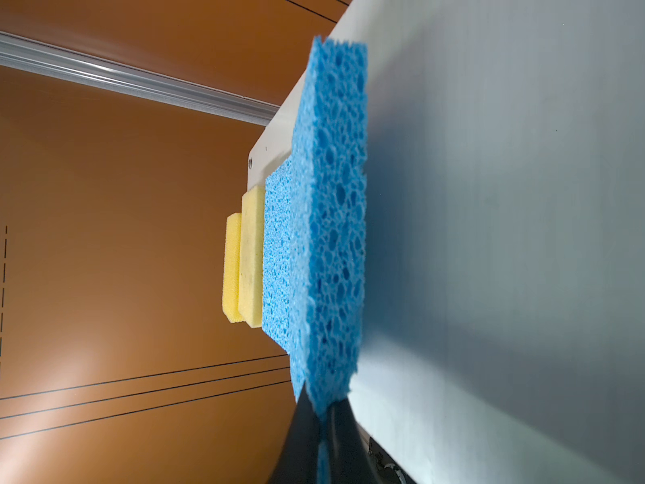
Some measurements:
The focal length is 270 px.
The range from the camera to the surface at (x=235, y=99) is 67.7 centimeters.
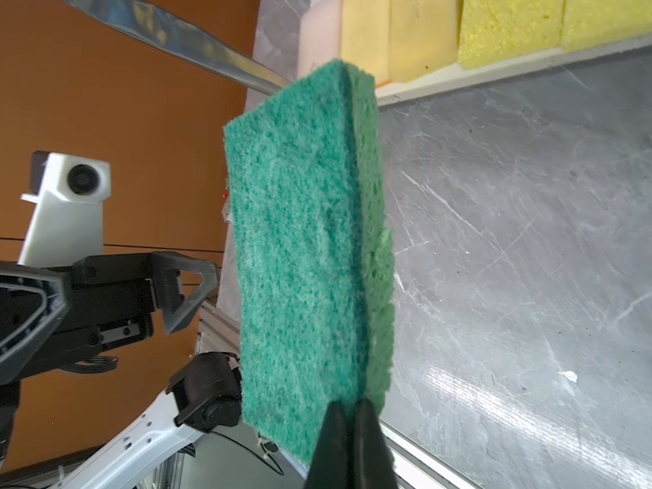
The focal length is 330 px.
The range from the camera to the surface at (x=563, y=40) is 20.4 centimeters.
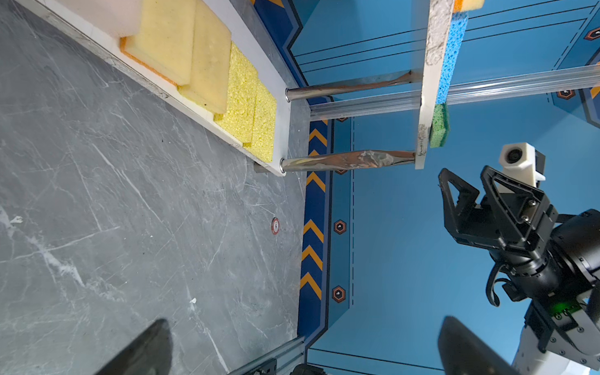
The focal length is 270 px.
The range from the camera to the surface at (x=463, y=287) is 76.0 centimeters.
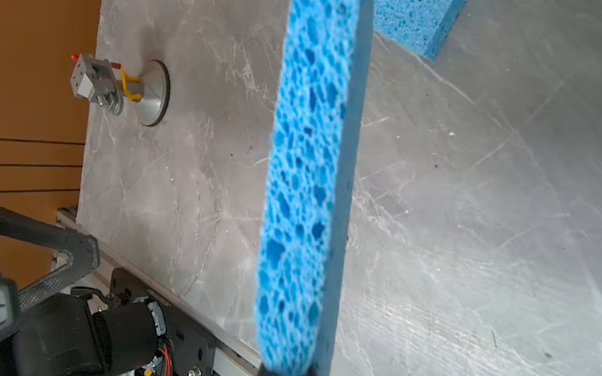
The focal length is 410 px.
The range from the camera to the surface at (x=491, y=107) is 24.6 centimeters.
